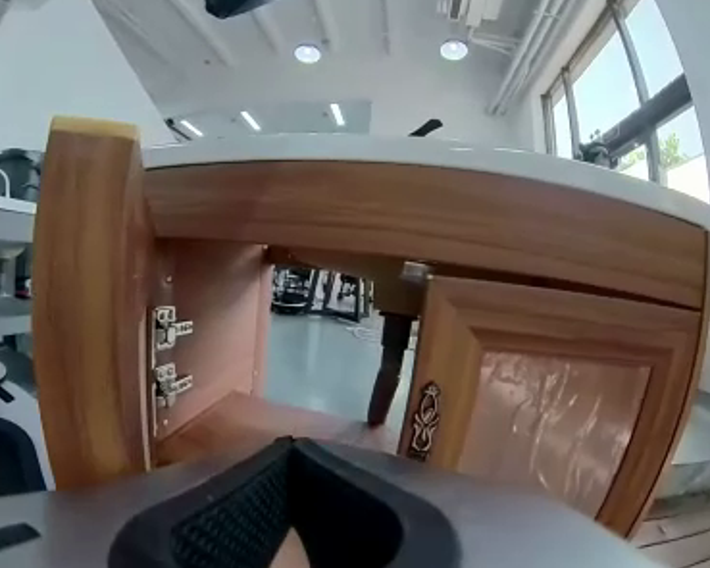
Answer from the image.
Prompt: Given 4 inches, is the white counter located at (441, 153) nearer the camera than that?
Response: no

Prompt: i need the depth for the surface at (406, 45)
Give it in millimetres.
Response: Depth: 6119 millimetres.

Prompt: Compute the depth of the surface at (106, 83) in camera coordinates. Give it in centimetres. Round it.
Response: The surface at (106, 83) sits about 273 centimetres away.

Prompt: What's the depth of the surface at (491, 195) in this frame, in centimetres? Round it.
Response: Roughly 23 centimetres from the viewpoint.

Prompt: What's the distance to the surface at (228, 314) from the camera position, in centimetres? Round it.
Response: 46 centimetres or so.

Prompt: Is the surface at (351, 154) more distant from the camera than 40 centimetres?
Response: no

